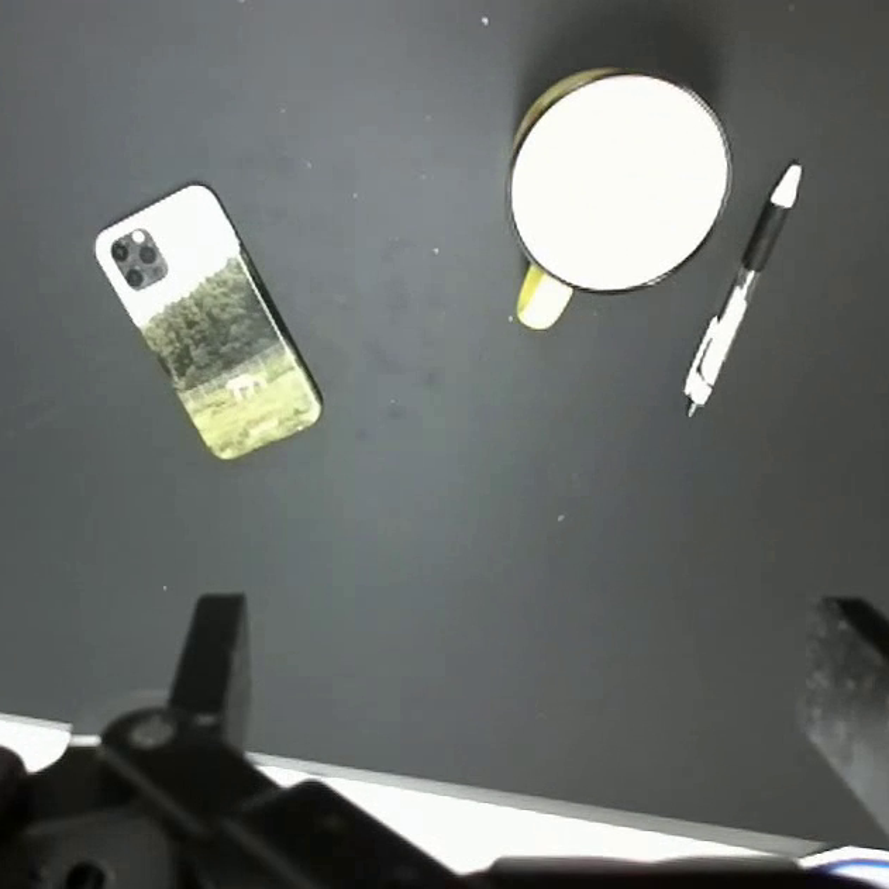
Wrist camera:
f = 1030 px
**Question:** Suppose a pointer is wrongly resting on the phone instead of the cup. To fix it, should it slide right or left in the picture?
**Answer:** right

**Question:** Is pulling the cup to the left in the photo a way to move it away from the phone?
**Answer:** no

